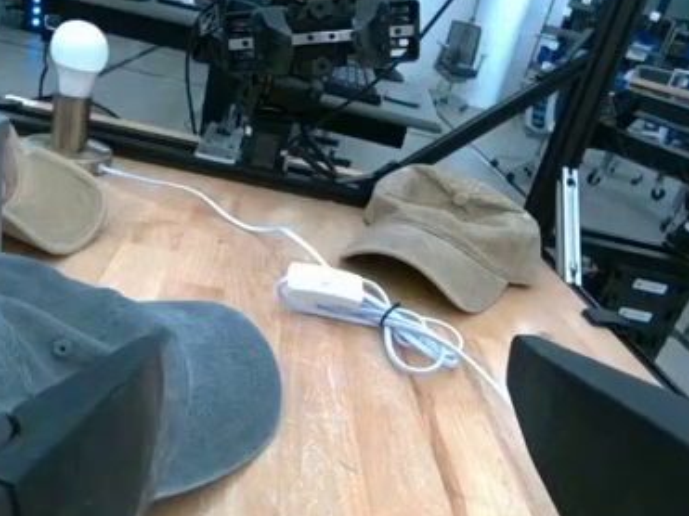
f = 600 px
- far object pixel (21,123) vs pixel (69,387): Pixel (21,123)
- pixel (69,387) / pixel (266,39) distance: 52 centimetres
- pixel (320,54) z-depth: 57 centimetres
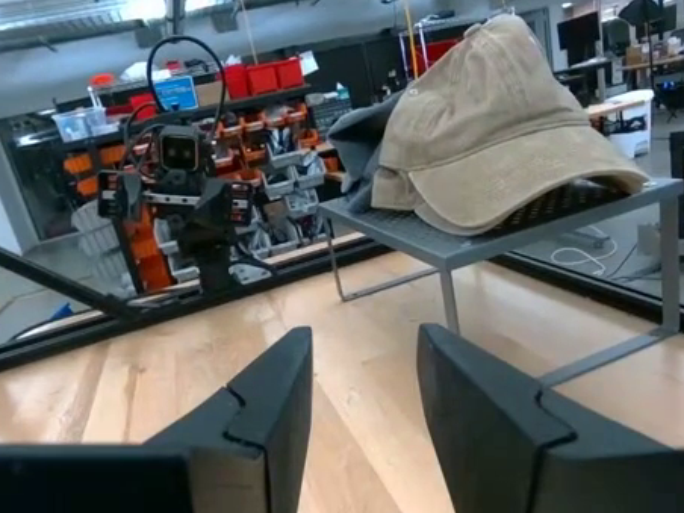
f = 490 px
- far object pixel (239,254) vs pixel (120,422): Pixel (239,254)
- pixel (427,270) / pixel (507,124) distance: 36 centimetres
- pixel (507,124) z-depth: 38 centimetres
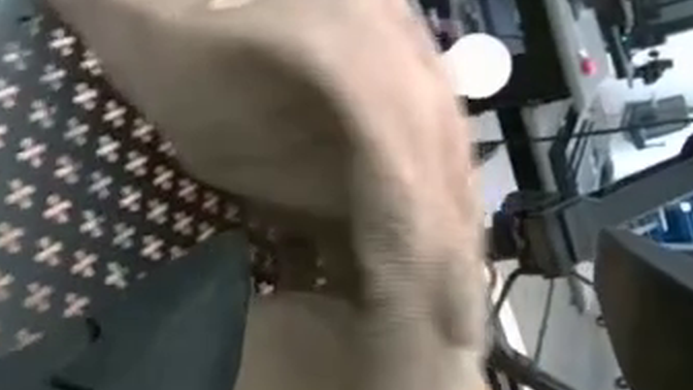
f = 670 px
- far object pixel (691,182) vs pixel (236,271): Pixel (691,182)
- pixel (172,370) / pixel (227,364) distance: 2 centimetres
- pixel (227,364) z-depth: 10 centimetres
